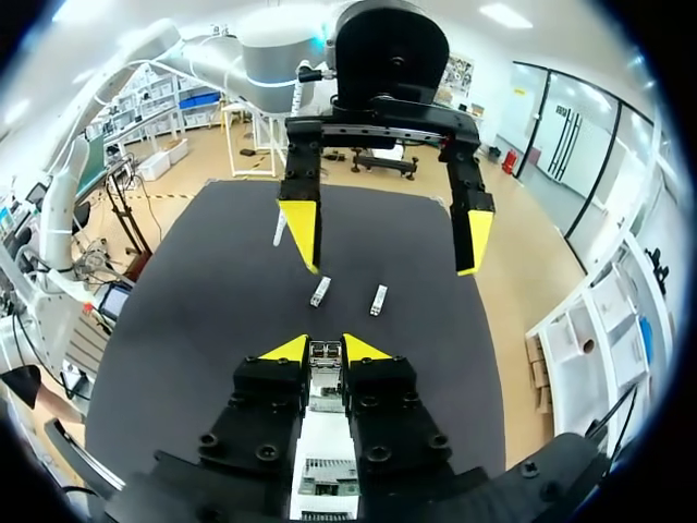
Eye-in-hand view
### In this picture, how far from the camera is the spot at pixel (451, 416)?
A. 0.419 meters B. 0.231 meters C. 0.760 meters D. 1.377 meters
B

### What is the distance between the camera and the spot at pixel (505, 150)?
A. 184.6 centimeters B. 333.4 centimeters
B

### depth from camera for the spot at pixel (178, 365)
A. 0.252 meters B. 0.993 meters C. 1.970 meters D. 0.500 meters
A

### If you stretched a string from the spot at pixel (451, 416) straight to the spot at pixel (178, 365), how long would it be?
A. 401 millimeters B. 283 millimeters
A

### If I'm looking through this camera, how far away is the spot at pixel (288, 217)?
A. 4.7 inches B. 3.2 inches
A

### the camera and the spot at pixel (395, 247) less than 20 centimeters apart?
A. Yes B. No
B

